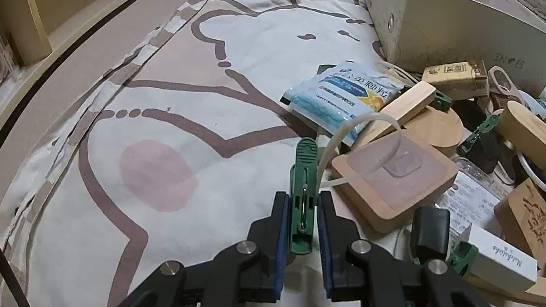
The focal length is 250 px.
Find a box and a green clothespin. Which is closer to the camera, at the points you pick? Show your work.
Box: pixel (432, 15), depth ≈ 22.3 cm
Green clothespin: pixel (304, 170), depth ≈ 11.0 cm
Depths: 11.0 < 22.3
Closer to the camera: green clothespin
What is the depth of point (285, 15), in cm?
37.0
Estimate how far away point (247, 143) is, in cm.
18.0
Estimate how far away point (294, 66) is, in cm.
26.0
